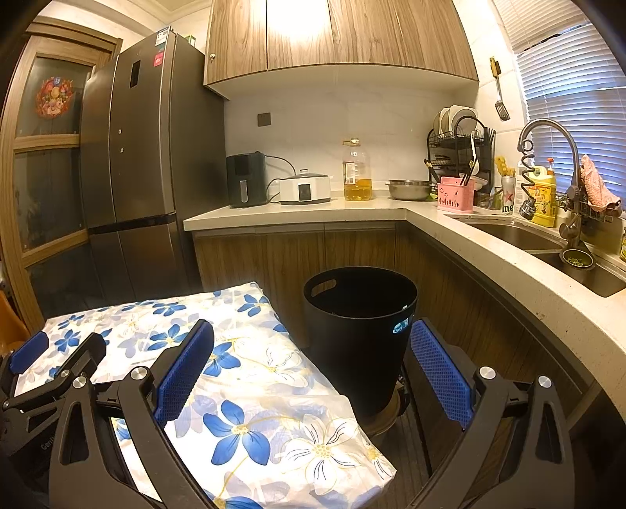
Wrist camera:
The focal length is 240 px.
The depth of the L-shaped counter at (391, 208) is 92.6 centimetres.
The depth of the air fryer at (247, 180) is 123.7 centimetres.
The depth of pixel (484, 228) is 75.0 centimetres.
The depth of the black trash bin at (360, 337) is 36.6 centimetres.
